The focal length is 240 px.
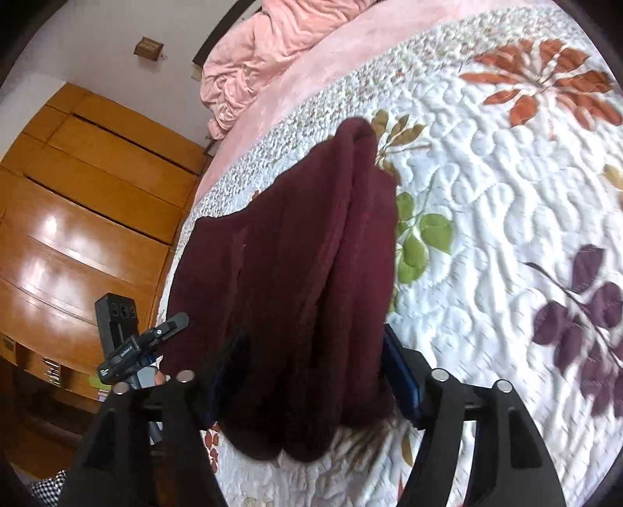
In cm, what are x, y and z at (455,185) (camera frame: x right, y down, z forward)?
(8.1, -4.6, 11.2)

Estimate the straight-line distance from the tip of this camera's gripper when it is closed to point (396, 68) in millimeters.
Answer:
288

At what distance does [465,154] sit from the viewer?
110 mm

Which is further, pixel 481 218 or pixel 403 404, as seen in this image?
pixel 481 218

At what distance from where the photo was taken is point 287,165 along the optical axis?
27.3cm

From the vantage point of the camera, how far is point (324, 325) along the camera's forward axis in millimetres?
94

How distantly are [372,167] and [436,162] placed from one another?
0.054 m

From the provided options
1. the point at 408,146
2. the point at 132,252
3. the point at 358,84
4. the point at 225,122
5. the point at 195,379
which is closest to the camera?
the point at 195,379

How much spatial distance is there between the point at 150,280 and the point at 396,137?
6.274 feet

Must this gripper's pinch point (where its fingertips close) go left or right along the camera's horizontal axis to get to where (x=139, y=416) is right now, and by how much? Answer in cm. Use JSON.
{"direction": "left", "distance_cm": 6.0}

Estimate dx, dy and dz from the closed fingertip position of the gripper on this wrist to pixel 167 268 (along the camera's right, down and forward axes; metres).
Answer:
(-1.141, -0.016, 1.521)

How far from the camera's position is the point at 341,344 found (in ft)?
0.297

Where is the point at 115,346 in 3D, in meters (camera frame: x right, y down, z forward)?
(-0.241, 0.098, 0.207)

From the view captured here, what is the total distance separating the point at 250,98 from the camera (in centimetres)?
88.5

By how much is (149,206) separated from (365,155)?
207.7 centimetres

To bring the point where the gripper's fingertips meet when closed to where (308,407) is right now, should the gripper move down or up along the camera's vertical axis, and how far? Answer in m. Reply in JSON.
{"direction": "down", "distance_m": 0.026}

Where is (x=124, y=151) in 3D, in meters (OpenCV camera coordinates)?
(-1.646, -1.004, 1.442)

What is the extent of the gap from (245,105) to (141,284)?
1.438m

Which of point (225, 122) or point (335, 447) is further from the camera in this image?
point (225, 122)

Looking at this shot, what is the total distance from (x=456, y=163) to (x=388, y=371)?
12.0cm

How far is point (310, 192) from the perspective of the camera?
11.7cm

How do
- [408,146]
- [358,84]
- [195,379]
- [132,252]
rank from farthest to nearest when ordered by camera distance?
[132,252], [358,84], [408,146], [195,379]

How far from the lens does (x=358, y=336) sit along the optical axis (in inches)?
3.68

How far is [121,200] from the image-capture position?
142.4cm

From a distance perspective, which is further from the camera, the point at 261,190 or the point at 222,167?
the point at 222,167

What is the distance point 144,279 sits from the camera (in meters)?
1.500

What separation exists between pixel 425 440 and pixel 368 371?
0.043 m
